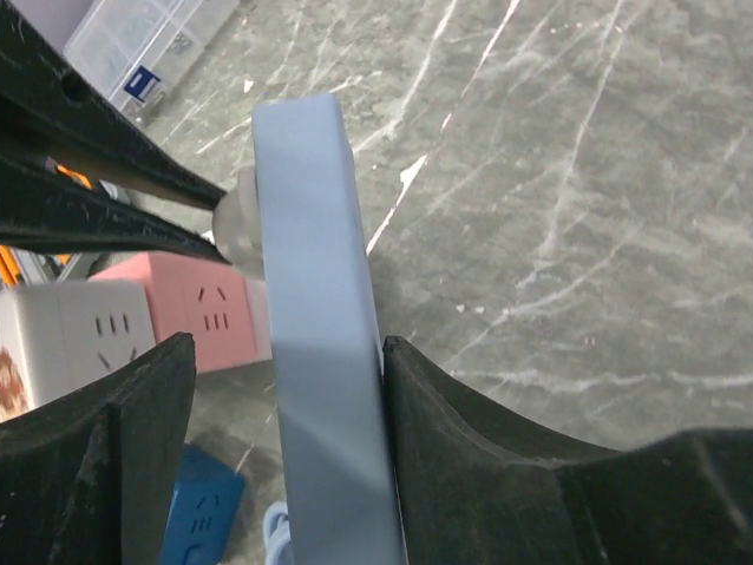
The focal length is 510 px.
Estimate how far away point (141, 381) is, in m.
0.103
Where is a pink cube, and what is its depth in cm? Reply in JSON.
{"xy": [195, 288], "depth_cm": 24.8}
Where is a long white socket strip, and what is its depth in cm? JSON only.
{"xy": [323, 313], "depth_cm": 13.7}
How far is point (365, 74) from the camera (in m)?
0.357
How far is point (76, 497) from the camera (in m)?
0.072
